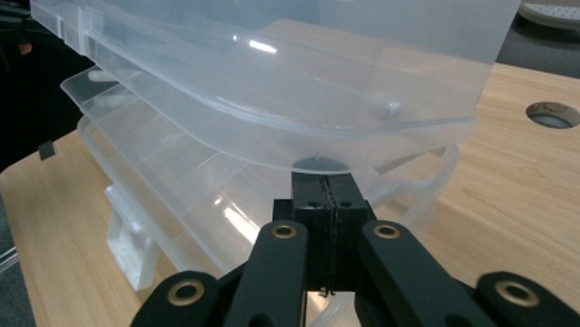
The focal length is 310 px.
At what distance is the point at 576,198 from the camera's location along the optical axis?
265 millimetres

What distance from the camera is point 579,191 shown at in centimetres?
27.0

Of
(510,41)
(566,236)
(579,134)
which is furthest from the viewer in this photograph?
(510,41)

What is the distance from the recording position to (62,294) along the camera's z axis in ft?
0.953

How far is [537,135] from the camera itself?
1.060ft

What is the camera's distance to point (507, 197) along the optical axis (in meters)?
0.279

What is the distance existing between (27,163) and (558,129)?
2.275 ft

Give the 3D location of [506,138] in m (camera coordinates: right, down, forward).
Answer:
(0.235, -0.027, 0.328)

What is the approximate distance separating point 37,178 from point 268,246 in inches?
19.63

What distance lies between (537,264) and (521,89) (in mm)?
247

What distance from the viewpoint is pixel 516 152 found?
0.313 metres

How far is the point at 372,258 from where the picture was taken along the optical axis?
6.6 centimetres

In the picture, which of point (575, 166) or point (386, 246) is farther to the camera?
point (575, 166)

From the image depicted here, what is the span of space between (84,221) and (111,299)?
0.121 metres

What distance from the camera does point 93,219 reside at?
354 millimetres

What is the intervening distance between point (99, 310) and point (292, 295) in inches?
11.76

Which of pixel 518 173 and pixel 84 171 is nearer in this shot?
pixel 518 173

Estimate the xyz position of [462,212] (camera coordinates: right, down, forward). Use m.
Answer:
(0.158, 0.045, 0.276)

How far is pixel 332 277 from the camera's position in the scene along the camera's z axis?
0.083 meters

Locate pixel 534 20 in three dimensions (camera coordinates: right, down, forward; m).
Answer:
(1.198, -0.703, 1.479)

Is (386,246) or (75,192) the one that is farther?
(75,192)

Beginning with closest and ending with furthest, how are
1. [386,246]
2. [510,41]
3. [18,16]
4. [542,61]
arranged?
[386,246] < [18,16] < [542,61] < [510,41]

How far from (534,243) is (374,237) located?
255 millimetres
